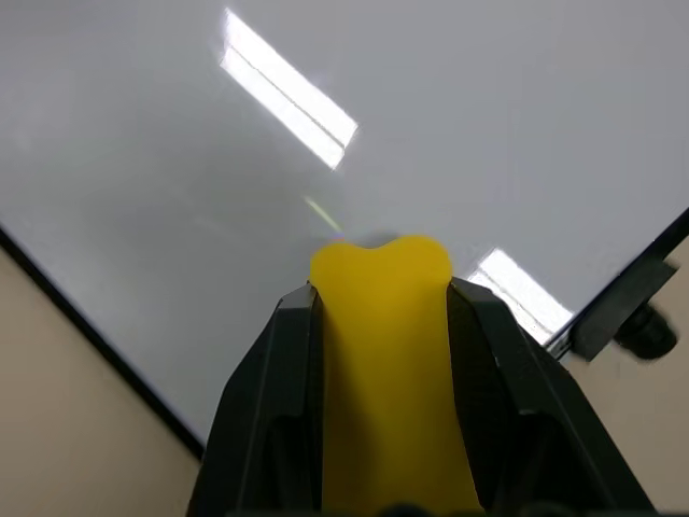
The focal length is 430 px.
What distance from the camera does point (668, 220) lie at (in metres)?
0.107

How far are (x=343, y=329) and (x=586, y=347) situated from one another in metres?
0.064

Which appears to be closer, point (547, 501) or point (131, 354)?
point (547, 501)

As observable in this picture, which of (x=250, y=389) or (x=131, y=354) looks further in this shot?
(x=131, y=354)

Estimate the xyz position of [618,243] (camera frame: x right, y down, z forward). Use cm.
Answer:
(7.1, -0.4, 10.7)

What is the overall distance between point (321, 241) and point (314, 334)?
0.040m

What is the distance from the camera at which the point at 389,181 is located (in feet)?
0.375

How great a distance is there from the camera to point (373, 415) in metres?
0.087

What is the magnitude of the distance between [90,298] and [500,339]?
0.095 meters

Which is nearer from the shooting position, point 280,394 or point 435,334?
point 280,394

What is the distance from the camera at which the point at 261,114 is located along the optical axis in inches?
4.57

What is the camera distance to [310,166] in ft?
0.378

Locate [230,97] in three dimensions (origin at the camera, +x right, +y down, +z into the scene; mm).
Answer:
(-30, -44, 116)

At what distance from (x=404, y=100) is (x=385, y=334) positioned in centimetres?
6.5

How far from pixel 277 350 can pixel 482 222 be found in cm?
6.8

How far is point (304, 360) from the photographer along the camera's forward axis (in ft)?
0.225

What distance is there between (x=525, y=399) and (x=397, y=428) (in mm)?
32

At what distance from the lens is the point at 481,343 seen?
7.2cm

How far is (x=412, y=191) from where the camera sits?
0.374ft

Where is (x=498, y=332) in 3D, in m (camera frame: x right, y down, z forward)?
(0.027, 0.013, 0.071)

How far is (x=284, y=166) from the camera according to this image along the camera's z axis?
4.54 inches
